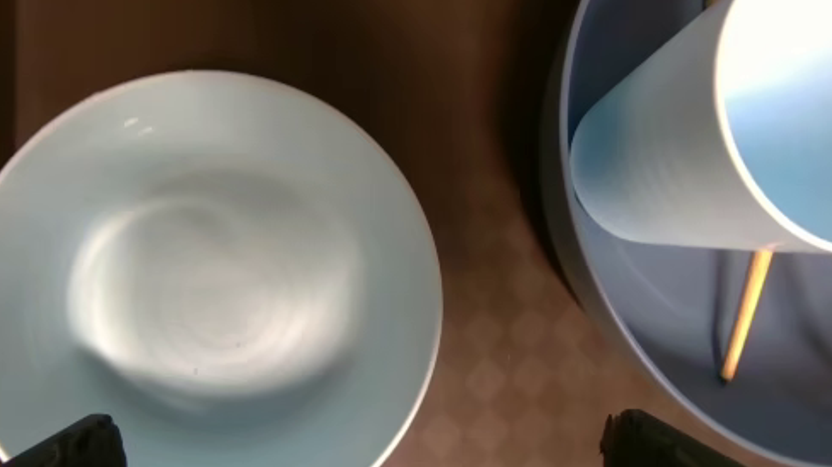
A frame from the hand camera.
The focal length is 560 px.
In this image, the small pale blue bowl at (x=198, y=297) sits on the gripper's left.
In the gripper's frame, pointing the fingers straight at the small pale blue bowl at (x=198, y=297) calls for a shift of 0.053m to the left and 0.023m down.
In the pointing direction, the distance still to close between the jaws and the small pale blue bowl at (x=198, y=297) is 0.086m.
